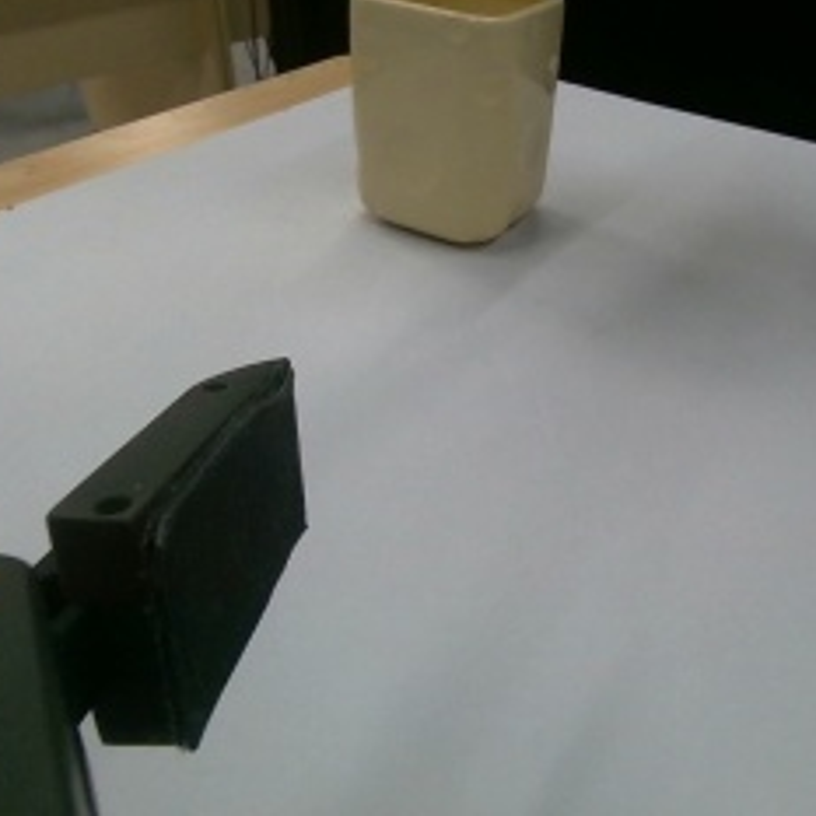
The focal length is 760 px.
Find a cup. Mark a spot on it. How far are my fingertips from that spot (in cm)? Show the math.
Where the fingertips would meet: at (589, 409), depth ≈ 11.2 cm
Cup: at (457, 117), depth ≈ 34.3 cm
Forward = object depth − fingertip depth = 34.3 − 11.2 = 23.1 cm
Right of the fingertips ≈ -3.9 cm
Down from the fingertips ≈ -12.8 cm
Straight-line distance = √(forward² + right² + down²) = √(23.1² + (-3.9)² + (-12.8)²) = 26.7 cm
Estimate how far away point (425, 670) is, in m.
0.207
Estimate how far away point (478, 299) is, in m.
0.354
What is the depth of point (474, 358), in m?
0.317
